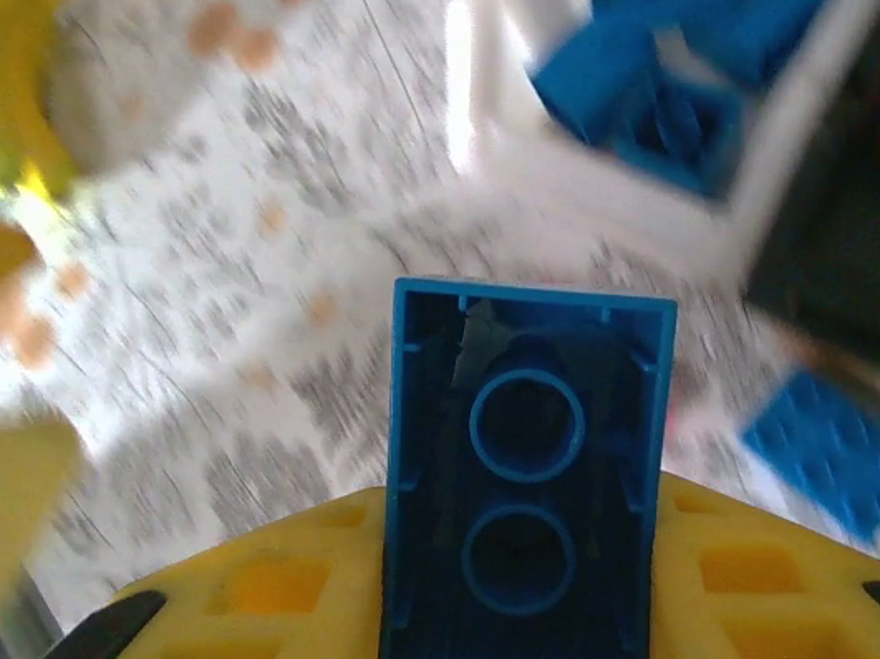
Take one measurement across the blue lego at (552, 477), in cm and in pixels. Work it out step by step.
Actual size ≈ 3.0 cm
Opposite edges: (389, 471), (657, 482)
Apparent size = √((657 − 389)² + (482 − 471)²) = 268 px
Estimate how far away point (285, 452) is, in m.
0.28
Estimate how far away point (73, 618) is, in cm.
29.7
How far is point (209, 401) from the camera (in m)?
0.30
